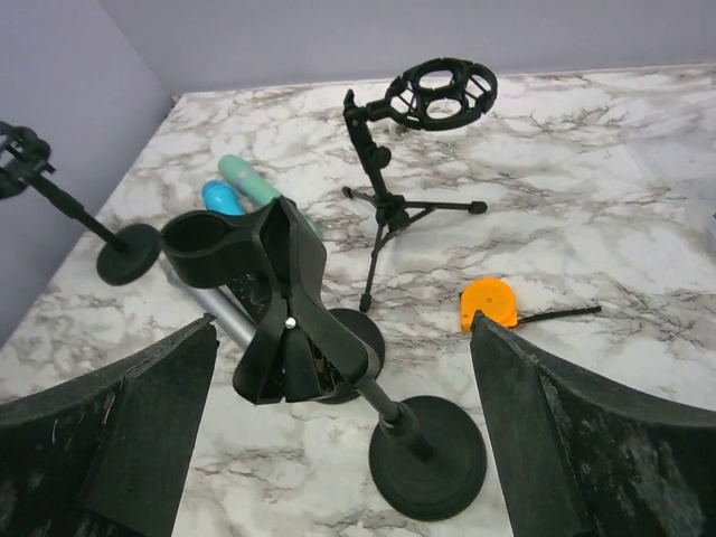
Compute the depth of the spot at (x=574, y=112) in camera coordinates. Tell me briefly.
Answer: The depth of the spot at (x=574, y=112) is 590 mm.
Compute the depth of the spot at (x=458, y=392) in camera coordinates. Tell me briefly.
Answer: The depth of the spot at (x=458, y=392) is 438 mm.
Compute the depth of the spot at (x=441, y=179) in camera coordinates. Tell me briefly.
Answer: The depth of the spot at (x=441, y=179) is 593 mm.
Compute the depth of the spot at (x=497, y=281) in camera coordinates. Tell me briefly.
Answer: The depth of the spot at (x=497, y=281) is 468 mm.
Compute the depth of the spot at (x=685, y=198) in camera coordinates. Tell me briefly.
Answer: The depth of the spot at (x=685, y=198) is 479 mm.
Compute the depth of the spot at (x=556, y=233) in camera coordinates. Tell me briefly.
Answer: The depth of the spot at (x=556, y=233) is 501 mm.
